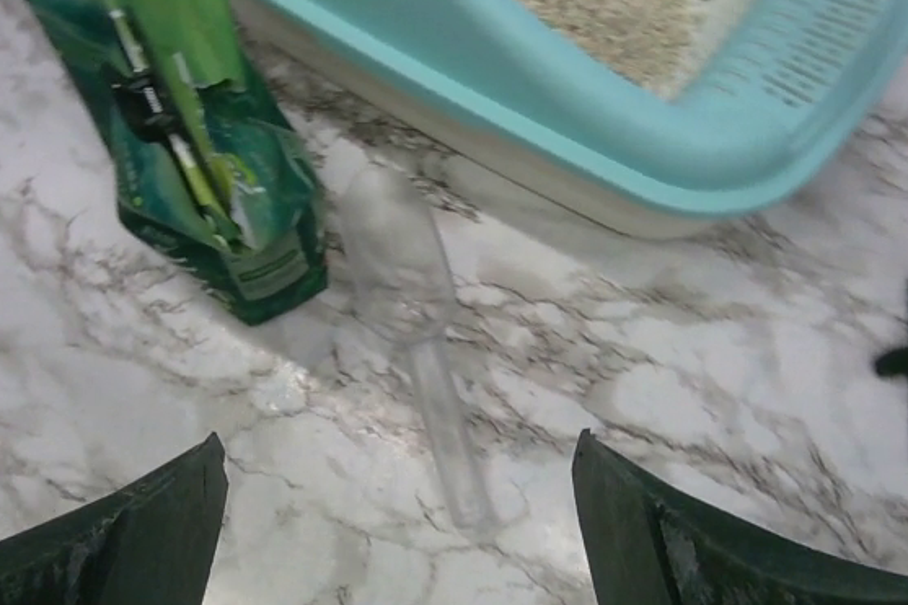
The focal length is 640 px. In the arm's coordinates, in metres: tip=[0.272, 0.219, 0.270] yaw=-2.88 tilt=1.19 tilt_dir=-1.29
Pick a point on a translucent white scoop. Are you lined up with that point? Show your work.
Translucent white scoop: at (393, 243)
Spot straight below the gripper: (435, 531)
Error right in the image ≈ -0.026 m
Error up in the image ≈ 0.194 m
Image right, in the arm's axes = (cos(yaw), sin(yaw)) = (cos(-2.88), sin(-2.88)) = (-0.966, -0.259)
Image up, in the arm's axes = (-sin(yaw), cos(yaw)) = (0.259, -0.966)
Move = error right × image right + error up × image up = -0.026 × (-0.966, -0.259) + 0.194 × (0.259, -0.966) = (0.075, -0.181) m
Goal = tip + move = (0.272, 0.219) + (0.075, -0.181) = (0.347, 0.038) m
Length of the move = √(0.075² + (-0.181)²) = 0.196 m
Lined up (within 0.02 m)? 0.196 ≥ 0.02, so no
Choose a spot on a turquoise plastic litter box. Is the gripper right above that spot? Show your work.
Turquoise plastic litter box: at (447, 52)
Spot straight below the gripper: (435, 531)
Error right in the image ≈ 0.015 m
Error up in the image ≈ 0.252 m
Image right, in the arm's axes = (cos(yaw), sin(yaw)) = (cos(-2.88), sin(-2.88)) = (-0.966, -0.259)
Image up, in the arm's axes = (-sin(yaw), cos(yaw)) = (0.259, -0.966)
Move = error right × image right + error up × image up = 0.015 × (-0.966, -0.259) + 0.252 × (0.259, -0.966) = (0.051, -0.247) m
Goal = tip + move = (0.272, 0.219) + (0.051, -0.247) = (0.323, -0.028) m
Length of the move = √(0.051² + (-0.247)²) = 0.252 m
Lined up (within 0.02 m)? 0.252 ≥ 0.02, so no
